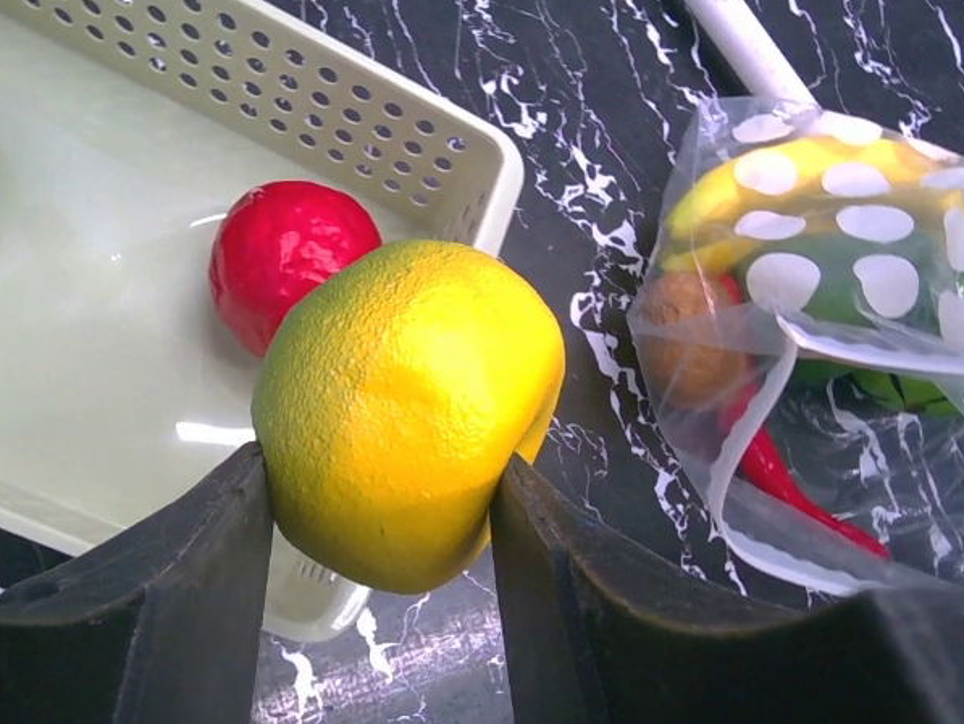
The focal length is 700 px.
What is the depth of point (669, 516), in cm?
36.0
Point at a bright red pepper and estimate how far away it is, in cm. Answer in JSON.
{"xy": [764, 471], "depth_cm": 35.1}
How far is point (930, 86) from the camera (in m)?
0.49
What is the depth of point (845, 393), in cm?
41.0
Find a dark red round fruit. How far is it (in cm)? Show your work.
Location: (297, 228)
Opposite edges: (216, 310), (341, 192)
Size in the image = √((341 − 216)² + (310 − 192)²) = 172 px
Real size ≈ 6.7 cm
Depth = focal length × real size ÷ size in the image = 700 × 6.7 ÷ 172 = 27.3 cm
